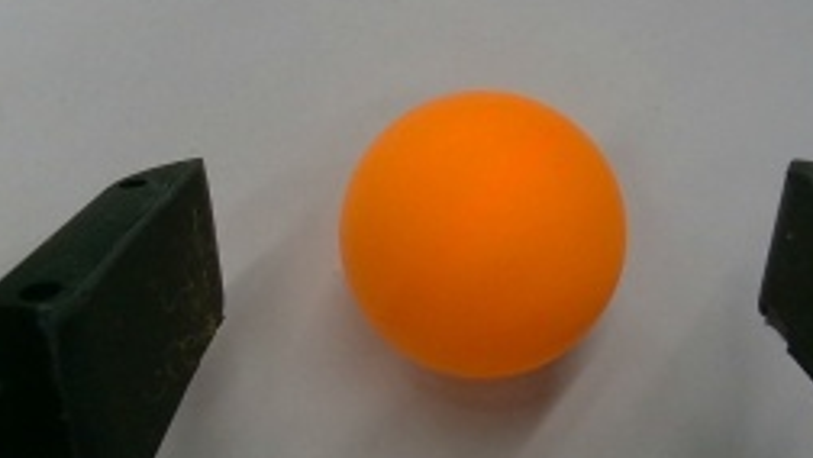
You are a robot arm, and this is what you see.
Can you estimate how wide the orange ball at (485, 201) actually is? Tell me briefly. -> The real-world width of the orange ball at (485, 201) is close to 0.037 m.
Estimate how far from the lens the orange ball at (485, 201) is. Tell me briefly. -> The orange ball at (485, 201) lies at roughly 0.085 m from the camera.
